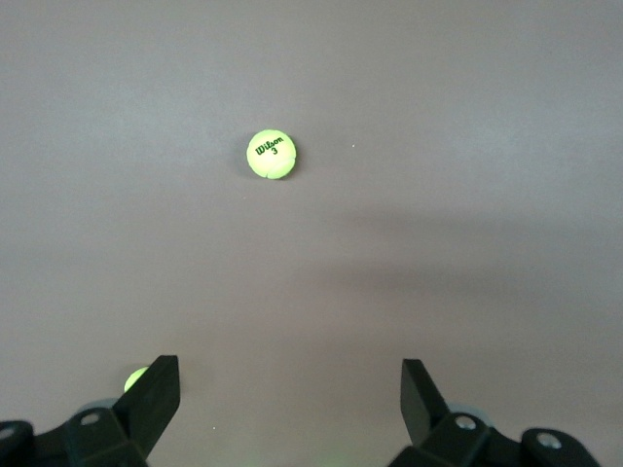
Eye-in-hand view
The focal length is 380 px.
Lateral offset, tool tip to the tennis ball at (271, 151)? (Unit: millimeters) Answer in JSON. Count right as positive. -> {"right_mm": -49}
How far is the tennis ball at (271, 151) from where the picture was taken? (Unit: millimeters) Answer in JSON. -> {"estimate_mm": 509}
Teleop question: on the wrist feed, do I drive up or down to aim at the tennis ball at (271, 151)? Answer in JSON. -> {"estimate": "up"}
